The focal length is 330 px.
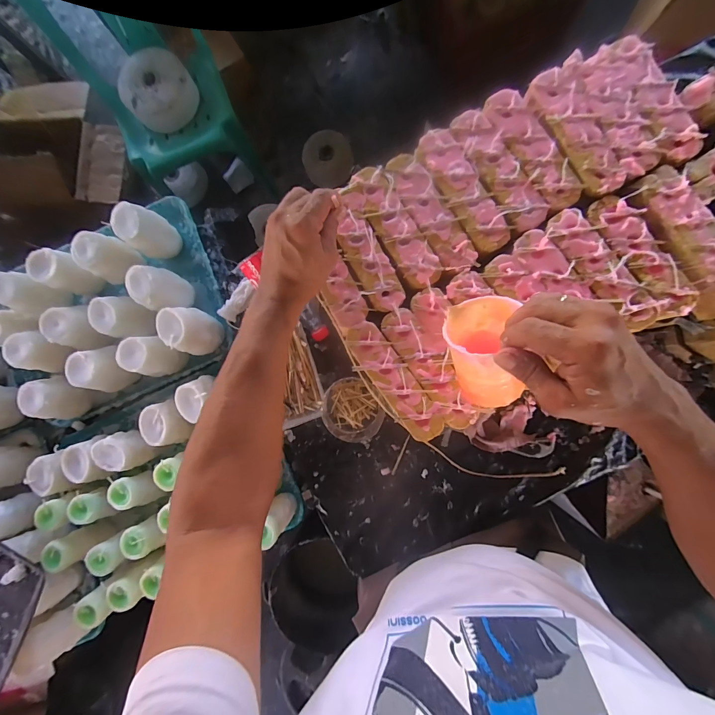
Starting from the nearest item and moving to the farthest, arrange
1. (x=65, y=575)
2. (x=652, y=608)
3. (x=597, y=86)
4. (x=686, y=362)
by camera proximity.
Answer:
(x=597, y=86) < (x=686, y=362) < (x=65, y=575) < (x=652, y=608)

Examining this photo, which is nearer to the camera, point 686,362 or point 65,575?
point 686,362

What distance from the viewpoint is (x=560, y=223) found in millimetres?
395

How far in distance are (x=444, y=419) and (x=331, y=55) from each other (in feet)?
5.336

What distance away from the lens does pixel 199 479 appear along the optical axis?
29.2 centimetres

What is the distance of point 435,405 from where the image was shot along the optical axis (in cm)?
40.0

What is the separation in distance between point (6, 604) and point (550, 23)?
2136 mm

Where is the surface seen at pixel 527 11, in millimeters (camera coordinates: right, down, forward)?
(587, -1196, 1158)

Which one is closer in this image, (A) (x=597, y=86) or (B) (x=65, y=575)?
(A) (x=597, y=86)

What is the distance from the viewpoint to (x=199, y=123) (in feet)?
3.491

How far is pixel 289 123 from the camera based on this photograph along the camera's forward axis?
1.415m

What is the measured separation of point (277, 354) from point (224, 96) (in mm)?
1123

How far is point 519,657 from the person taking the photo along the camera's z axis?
25.0cm

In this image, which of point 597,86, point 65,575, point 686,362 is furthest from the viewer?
point 65,575

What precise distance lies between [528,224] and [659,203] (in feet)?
0.479

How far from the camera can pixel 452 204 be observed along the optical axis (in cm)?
40.7

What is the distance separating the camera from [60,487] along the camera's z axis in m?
0.628

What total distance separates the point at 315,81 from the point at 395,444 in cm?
151.8

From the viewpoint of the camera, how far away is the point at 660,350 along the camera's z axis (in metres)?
0.569

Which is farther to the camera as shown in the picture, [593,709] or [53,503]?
[53,503]

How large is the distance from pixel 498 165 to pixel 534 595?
1.493ft

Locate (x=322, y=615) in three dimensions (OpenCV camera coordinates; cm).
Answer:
(-11.0, 81.3, 105.4)

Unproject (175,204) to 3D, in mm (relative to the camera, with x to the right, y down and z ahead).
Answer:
(-367, -309, 675)
